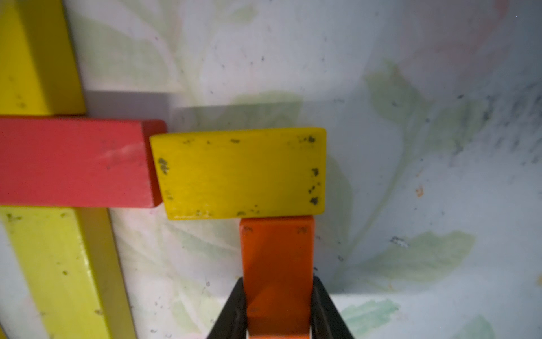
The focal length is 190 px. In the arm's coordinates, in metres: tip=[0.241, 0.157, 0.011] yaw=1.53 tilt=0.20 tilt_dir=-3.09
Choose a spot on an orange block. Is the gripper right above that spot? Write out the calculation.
Orange block: at (277, 249)
Where the gripper would land: (273, 282)
Gap right in the image ≈ 0.001 m
Gap up in the image ≈ 0.029 m
Image right, in the arm's axes = (cos(yaw), sin(yaw)) = (cos(1.53), sin(1.53)) = (0.041, 0.999)
Image up, in the arm's axes = (-sin(yaw), cos(yaw)) = (-0.999, 0.041)
Move = gap right * image right + gap up * image up = 0.001 * (0.041, 0.999) + 0.029 * (-0.999, 0.041) = (-0.029, 0.002) m
Goal = tip + move = (0.241, 0.157) + (-0.029, 0.002) = (0.212, 0.159) m
Length of the move = sqrt((-0.029)^2 + 0.002^2) = 0.029 m
Lined up (within 0.02 m)? 0.029 >= 0.02, so no
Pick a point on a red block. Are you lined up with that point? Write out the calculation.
Red block: at (73, 161)
Where the gripper would land: (273, 282)
Gap right in the image ≈ -0.070 m
Gap up in the image ≈ 0.060 m
Image right, in the arm's axes = (cos(yaw), sin(yaw)) = (cos(1.53), sin(1.53)) = (0.041, 0.999)
Image up, in the arm's axes = (-sin(yaw), cos(yaw)) = (-0.999, 0.041)
Move = gap right * image right + gap up * image up = -0.070 * (0.041, 0.999) + 0.060 * (-0.999, 0.041) = (-0.063, -0.067) m
Goal = tip + move = (0.241, 0.157) + (-0.063, -0.067) = (0.178, 0.090) m
Length of the move = sqrt((-0.063)^2 + (-0.067)^2) = 0.092 m
Lined up (within 0.02 m)? 0.092 >= 0.02, so no
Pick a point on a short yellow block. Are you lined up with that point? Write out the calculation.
Short yellow block: at (240, 173)
Where the gripper would land: (273, 282)
Gap right in the image ≈ -0.012 m
Gap up in the image ≈ 0.057 m
Image right, in the arm's axes = (cos(yaw), sin(yaw)) = (cos(1.53), sin(1.53)) = (0.041, 0.999)
Image up, in the arm's axes = (-sin(yaw), cos(yaw)) = (-0.999, 0.041)
Move = gap right * image right + gap up * image up = -0.012 * (0.041, 0.999) + 0.057 * (-0.999, 0.041) = (-0.057, -0.010) m
Goal = tip + move = (0.241, 0.157) + (-0.057, -0.010) = (0.184, 0.147) m
Length of the move = sqrt((-0.057)^2 + (-0.010)^2) = 0.058 m
Lined up (within 0.02 m)? 0.058 >= 0.02, so no
